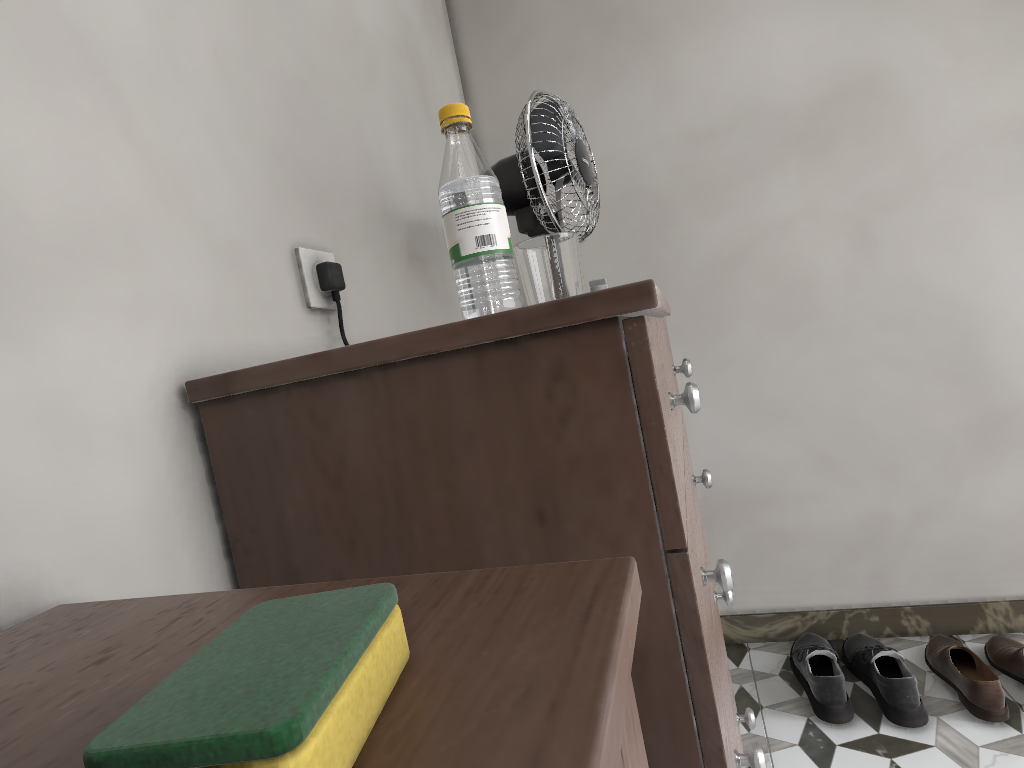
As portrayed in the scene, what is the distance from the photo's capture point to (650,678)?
18.71 inches

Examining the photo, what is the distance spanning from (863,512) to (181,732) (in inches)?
66.56

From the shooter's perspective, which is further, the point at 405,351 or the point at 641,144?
the point at 641,144

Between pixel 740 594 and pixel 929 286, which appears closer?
pixel 929 286

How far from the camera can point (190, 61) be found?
660 mm

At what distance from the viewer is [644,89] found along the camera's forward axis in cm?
153.7

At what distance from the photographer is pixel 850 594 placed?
1.529 m

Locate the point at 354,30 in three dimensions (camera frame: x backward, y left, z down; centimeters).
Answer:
(-107.3, 29.2, -65.5)

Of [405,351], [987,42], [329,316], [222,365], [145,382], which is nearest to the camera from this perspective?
[405,351]

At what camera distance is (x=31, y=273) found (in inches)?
17.96

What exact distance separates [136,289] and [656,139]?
136.3 cm

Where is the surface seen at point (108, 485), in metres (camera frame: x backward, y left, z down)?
(-0.486, 0.338, 0.085)

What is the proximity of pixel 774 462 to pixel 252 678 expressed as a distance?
1.578 m

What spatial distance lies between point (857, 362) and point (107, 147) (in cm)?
156.7

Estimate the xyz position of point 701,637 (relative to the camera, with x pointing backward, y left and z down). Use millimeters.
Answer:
(-462, -151, 202)

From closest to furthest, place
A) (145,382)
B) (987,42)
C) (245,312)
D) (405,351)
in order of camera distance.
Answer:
(405,351), (145,382), (245,312), (987,42)

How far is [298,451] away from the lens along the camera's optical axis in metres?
0.546

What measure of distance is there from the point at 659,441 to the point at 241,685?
344 mm

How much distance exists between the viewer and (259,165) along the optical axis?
2.444ft

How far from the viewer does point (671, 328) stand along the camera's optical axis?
1.582 meters

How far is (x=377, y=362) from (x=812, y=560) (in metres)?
1.475

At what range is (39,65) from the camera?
491mm

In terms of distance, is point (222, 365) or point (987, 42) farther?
point (987, 42)
